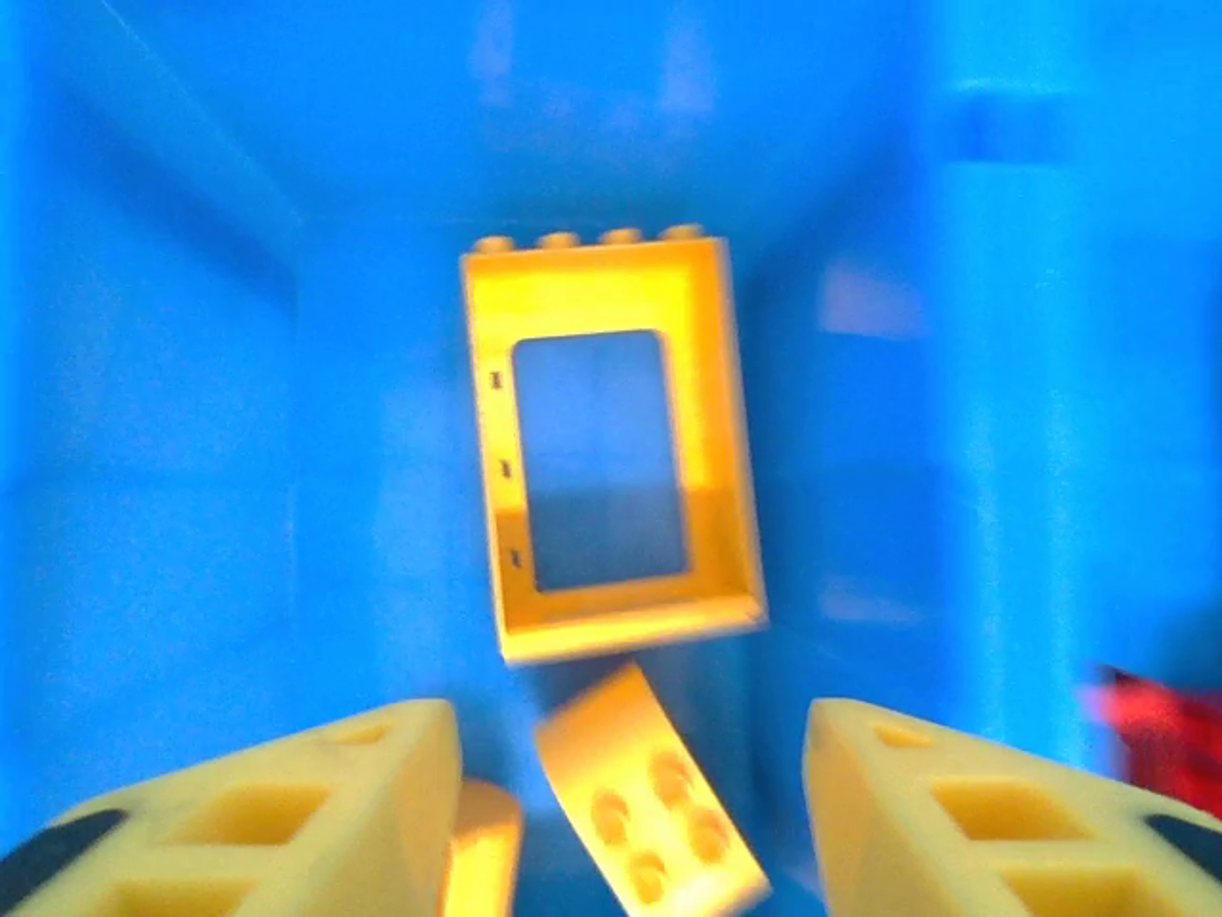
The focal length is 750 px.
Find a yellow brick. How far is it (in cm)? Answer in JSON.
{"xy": [650, 822], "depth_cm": 17.2}
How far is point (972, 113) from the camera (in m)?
0.113
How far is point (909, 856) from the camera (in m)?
0.061
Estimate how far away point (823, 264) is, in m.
0.157
